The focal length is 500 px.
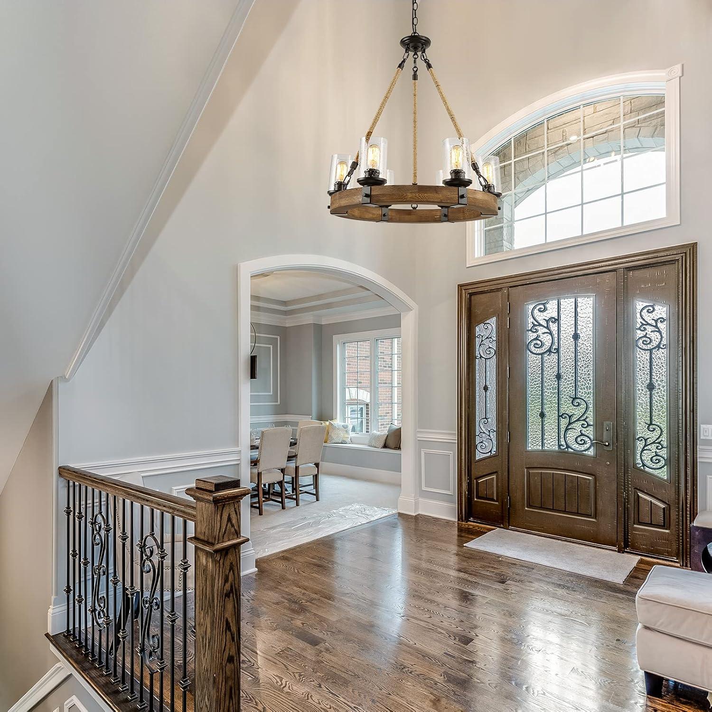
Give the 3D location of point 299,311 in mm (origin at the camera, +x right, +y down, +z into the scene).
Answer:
(-1081, -846, 9617)

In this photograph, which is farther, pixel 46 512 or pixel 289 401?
pixel 289 401

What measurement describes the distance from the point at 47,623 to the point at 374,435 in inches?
215

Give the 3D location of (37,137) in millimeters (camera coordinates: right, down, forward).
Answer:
(-997, -683, 1581)

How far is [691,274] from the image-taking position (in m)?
3.86

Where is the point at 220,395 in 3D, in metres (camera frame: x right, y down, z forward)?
(-1.03, 0.30, 3.85)

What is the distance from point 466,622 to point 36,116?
3158 mm

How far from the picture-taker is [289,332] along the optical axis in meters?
9.88

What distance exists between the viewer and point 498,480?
4930mm

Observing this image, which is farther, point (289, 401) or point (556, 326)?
point (289, 401)

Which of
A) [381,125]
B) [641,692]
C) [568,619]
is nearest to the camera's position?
[641,692]

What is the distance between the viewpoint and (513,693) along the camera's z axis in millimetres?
2301

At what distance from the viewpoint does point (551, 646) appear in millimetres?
2693

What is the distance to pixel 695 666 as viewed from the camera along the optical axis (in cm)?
217

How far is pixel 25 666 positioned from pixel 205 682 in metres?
2.46

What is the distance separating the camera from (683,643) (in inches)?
86.8

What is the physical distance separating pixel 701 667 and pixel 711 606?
0.88 ft

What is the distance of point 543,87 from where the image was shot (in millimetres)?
4770

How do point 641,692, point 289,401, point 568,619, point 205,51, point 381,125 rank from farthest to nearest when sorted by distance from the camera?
point 289,401, point 381,125, point 568,619, point 641,692, point 205,51

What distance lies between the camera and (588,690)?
2309 mm

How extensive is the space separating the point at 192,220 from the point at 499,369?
311 centimetres

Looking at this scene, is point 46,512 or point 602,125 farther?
point 602,125

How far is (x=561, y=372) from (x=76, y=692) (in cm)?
421
